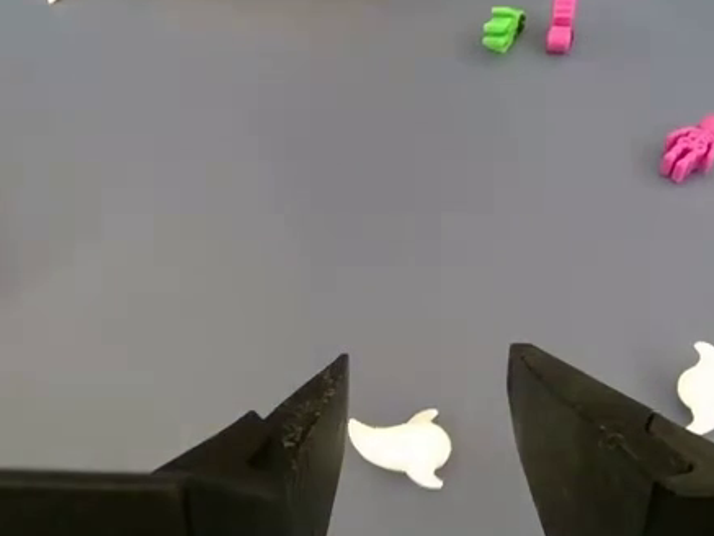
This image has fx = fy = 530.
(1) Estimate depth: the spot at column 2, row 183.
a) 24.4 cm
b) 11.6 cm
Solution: a
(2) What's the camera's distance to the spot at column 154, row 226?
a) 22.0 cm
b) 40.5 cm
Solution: a
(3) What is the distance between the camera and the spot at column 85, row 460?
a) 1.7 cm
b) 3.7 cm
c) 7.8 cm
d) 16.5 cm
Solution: d
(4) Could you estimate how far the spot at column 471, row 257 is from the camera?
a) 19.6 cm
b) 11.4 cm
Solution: a
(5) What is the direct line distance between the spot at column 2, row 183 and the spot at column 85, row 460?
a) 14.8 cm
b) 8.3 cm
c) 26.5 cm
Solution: a
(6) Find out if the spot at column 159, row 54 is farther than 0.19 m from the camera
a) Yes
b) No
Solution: a
